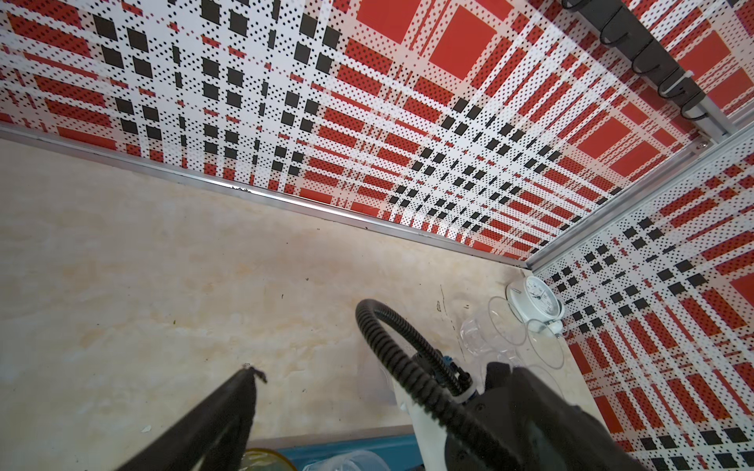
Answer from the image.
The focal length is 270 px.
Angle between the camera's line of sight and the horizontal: 43 degrees
